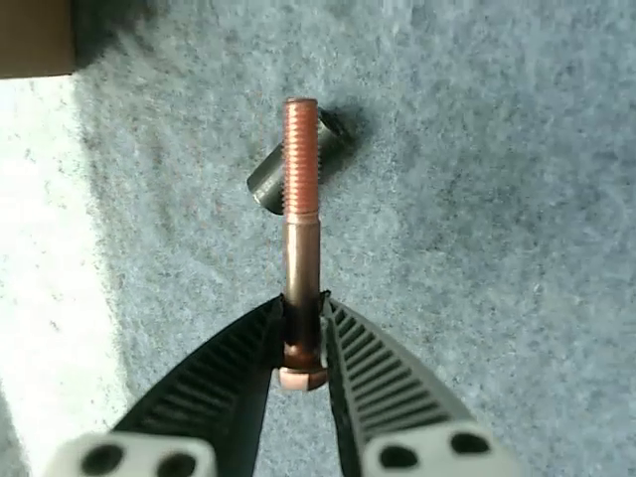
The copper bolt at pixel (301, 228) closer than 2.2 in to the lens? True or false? False.
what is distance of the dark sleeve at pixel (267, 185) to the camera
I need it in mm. 146
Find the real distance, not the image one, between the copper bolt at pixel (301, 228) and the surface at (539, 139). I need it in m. 0.081
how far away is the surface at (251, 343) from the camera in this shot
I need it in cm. 10.9
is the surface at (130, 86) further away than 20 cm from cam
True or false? False.
